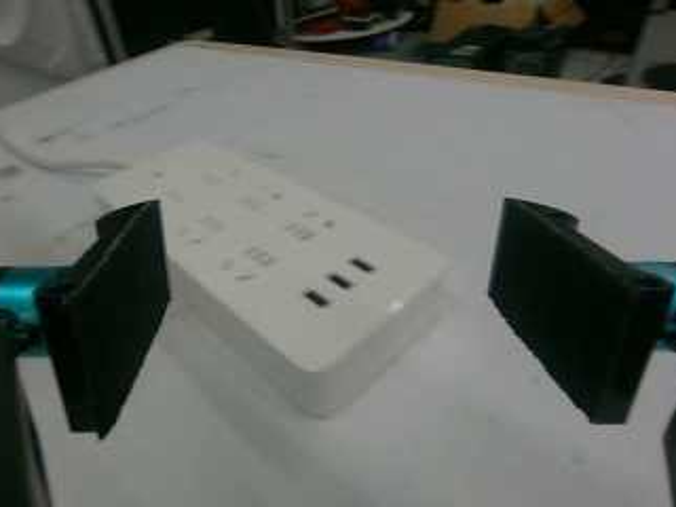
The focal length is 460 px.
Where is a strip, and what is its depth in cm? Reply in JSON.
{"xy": [269, 275], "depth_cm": 20.7}
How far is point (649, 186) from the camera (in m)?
0.28
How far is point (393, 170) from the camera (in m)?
0.33
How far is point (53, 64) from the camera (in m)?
1.24
